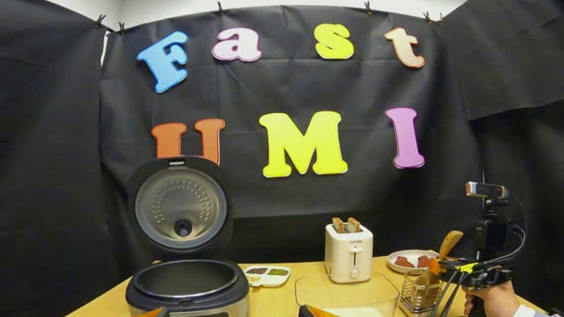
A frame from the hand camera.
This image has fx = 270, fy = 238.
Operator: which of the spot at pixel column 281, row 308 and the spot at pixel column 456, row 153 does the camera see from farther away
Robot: The spot at pixel column 456, row 153.
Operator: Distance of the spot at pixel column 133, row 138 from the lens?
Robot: 100.6 cm.
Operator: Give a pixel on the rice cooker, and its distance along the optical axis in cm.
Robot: column 188, row 304, 32.1 cm
